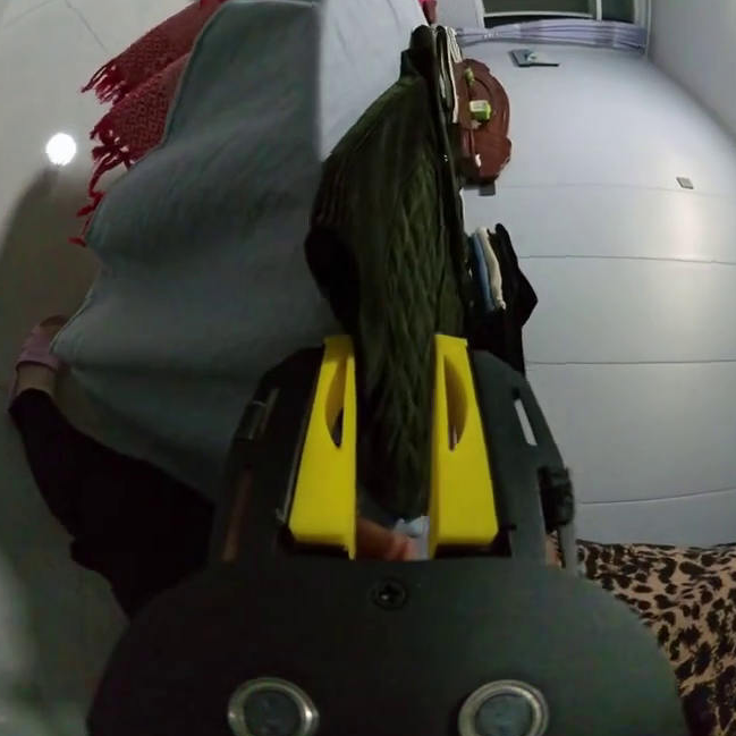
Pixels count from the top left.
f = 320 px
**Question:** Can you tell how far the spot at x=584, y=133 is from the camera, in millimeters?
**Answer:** About 1649 millimeters from the camera.

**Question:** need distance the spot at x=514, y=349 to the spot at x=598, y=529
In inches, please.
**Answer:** It comes to 36.5 inches.

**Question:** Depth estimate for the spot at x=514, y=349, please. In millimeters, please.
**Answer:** That's 1017 millimeters.

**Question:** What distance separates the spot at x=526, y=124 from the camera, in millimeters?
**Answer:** Depth: 1874 millimeters.

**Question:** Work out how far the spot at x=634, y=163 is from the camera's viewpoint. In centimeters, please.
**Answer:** About 143.0 centimeters from the camera.

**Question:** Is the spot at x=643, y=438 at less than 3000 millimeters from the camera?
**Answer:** yes

